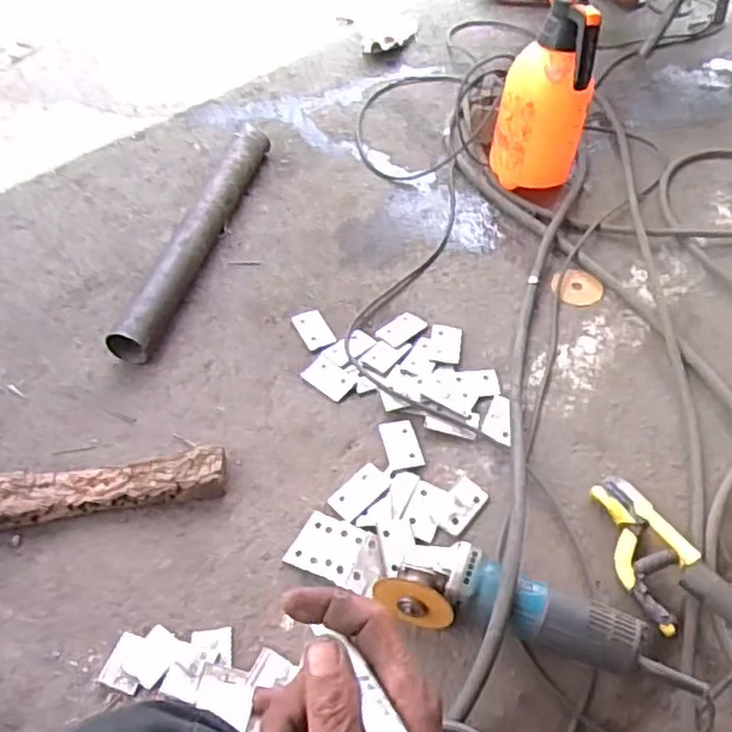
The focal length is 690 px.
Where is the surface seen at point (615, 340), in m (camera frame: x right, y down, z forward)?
(0.351, -0.036, 0.976)

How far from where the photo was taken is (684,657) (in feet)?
2.403

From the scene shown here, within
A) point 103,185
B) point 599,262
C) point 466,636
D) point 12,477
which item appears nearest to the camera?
point 466,636

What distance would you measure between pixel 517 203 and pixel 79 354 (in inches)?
28.64

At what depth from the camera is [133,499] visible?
2.614ft

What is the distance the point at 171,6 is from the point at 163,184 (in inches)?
31.11

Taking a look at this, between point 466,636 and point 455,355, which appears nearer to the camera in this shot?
point 466,636

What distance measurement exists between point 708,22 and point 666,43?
145 mm

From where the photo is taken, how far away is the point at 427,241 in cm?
111.8

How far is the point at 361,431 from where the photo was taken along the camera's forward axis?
873 mm

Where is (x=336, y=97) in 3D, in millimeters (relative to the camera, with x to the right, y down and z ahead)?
(-60, -544, 1402)

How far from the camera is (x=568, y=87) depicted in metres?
1.026

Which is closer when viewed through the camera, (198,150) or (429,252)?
(429,252)

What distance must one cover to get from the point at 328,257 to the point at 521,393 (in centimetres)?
38.6

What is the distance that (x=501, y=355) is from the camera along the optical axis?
0.949m

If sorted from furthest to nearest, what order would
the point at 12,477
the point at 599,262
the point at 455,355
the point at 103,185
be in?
1. the point at 103,185
2. the point at 599,262
3. the point at 455,355
4. the point at 12,477

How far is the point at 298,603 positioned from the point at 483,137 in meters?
1.078

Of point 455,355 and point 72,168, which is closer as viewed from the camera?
point 455,355

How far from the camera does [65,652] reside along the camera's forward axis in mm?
714

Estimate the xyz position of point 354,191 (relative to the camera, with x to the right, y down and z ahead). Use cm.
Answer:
(-2.0, -30.4, 120.2)

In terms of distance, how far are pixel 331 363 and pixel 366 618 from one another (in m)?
0.630

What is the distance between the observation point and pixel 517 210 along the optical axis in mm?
1152

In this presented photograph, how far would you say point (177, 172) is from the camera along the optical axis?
1.257 m
